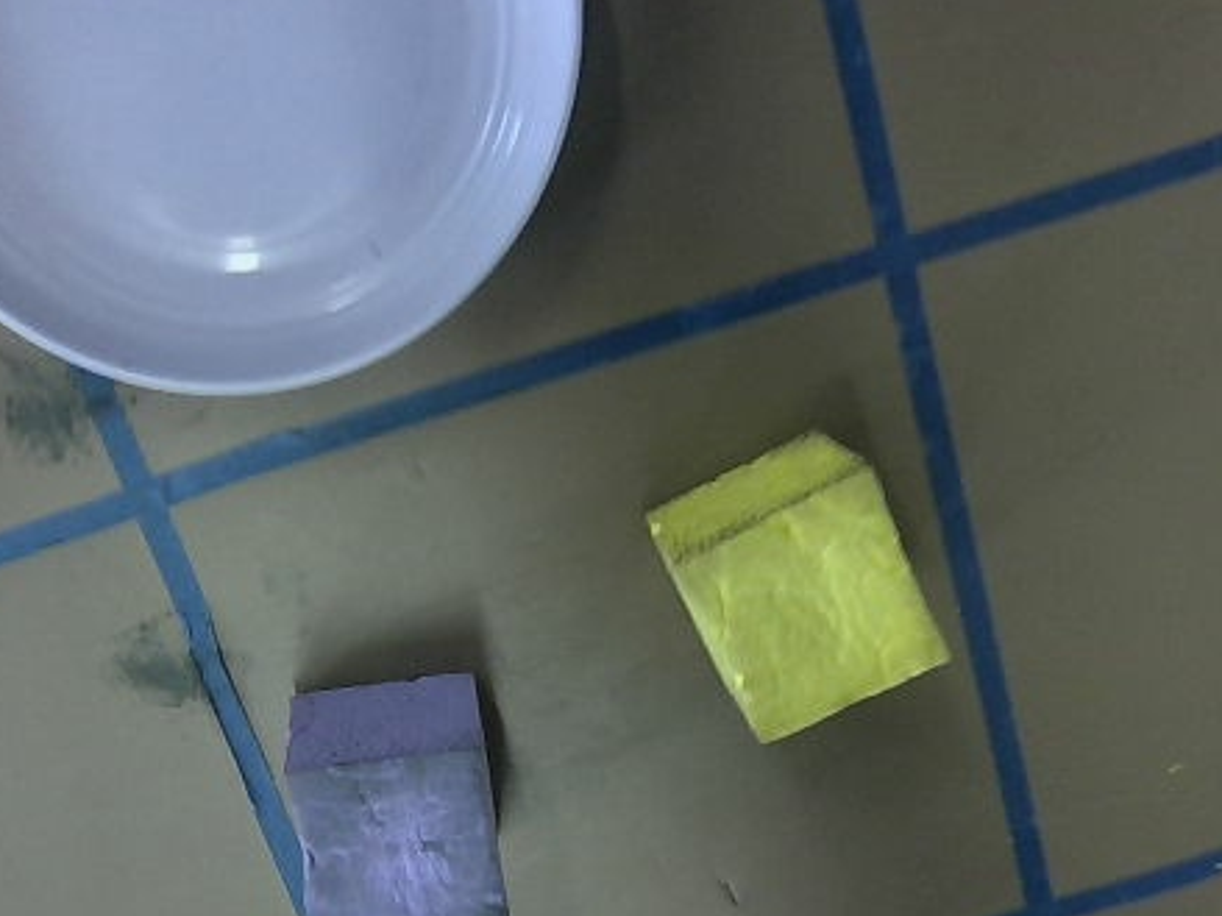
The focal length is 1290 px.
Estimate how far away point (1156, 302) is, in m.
0.395
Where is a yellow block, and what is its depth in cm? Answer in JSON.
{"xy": [783, 552], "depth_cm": 35.1}
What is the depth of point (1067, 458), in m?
0.407
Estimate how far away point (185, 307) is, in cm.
37.5
